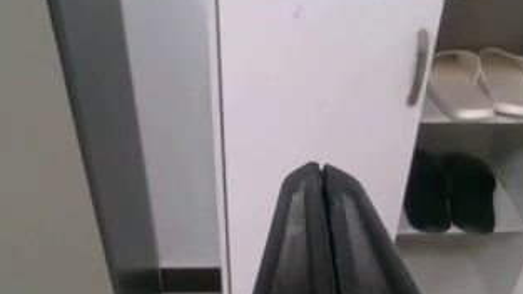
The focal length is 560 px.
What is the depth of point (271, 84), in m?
0.627
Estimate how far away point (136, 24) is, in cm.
84.7
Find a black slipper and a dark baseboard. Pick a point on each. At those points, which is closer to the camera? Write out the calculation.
Black slipper: pixel (470, 176), depth ~ 90.9 cm
Dark baseboard: pixel (181, 279), depth ~ 116.5 cm
Depths: 90.9 < 116.5
Closer to the camera: black slipper
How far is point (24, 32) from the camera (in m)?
0.581
